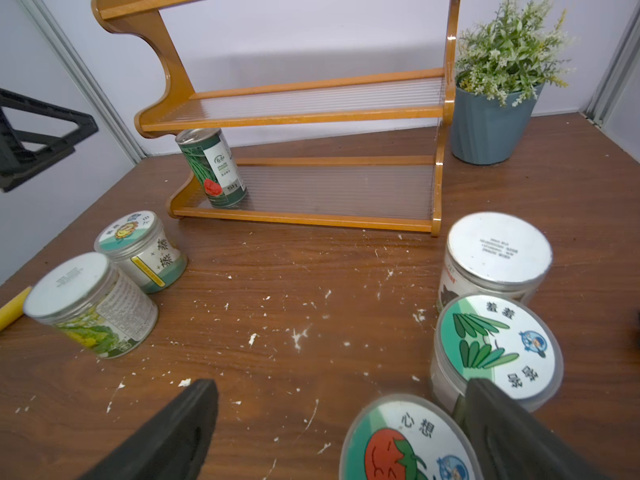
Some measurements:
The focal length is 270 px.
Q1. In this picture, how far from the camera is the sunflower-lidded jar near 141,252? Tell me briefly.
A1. The sunflower-lidded jar near 141,252 has a depth from the camera of 38.0 cm.

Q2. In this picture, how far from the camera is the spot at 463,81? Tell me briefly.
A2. The spot at 463,81 has a depth from the camera of 43.6 cm.

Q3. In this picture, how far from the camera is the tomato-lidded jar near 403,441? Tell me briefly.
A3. The tomato-lidded jar near 403,441 has a depth from the camera of 17.3 cm.

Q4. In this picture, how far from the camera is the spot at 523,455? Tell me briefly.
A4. The spot at 523,455 has a depth from the camera of 6.3 cm.

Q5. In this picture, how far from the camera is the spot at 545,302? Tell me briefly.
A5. The spot at 545,302 has a depth from the camera of 29.5 cm.

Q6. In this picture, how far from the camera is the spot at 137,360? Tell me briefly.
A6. The spot at 137,360 has a depth from the camera of 35.0 cm.

